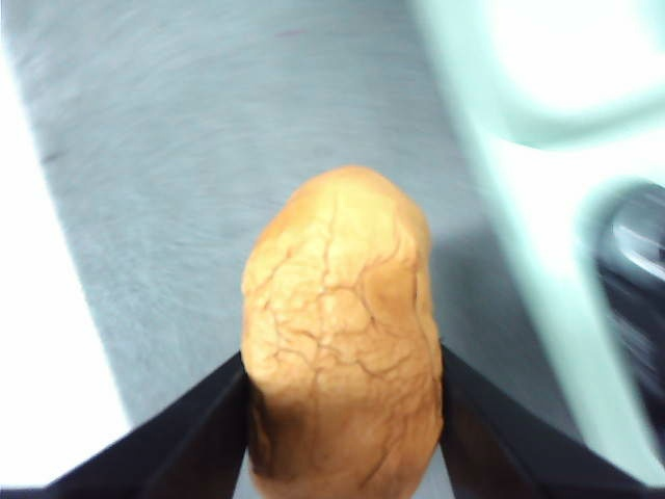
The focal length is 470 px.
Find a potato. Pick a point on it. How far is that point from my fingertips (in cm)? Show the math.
Where the fingertips would meet: pixel (344, 360), depth ≈ 12.3 cm
Potato: pixel (343, 350), depth ≈ 10.6 cm
Ahead = object depth - fingertip depth = 10.6 - 12.3 = -1.7 cm
Right of the fingertips ≈ 0.0 cm
Down from the fingertips ≈ -0.6 cm
Total distance = sqrt(ahead^2 + right^2 + down^2) = sqrt((-1.7)^2 + 0.0^2 + (-0.6)^2) = 1.8 cm
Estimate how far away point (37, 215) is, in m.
0.25
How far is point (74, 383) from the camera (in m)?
0.24
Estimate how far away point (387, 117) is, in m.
0.25
